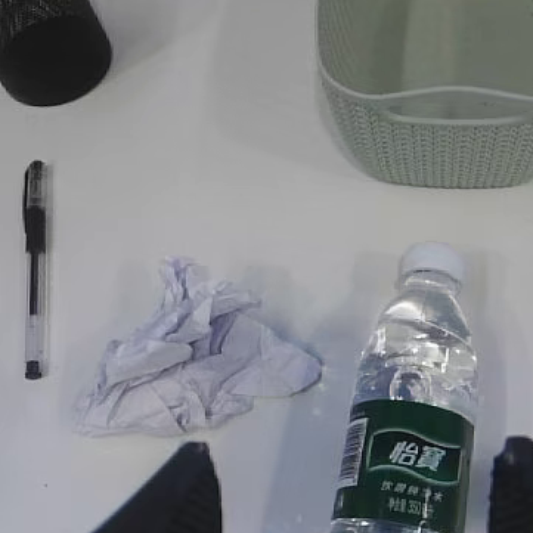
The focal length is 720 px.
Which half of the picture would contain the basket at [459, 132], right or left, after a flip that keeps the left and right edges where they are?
right

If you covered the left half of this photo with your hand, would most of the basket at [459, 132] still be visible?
yes

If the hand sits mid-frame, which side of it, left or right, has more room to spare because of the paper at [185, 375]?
right

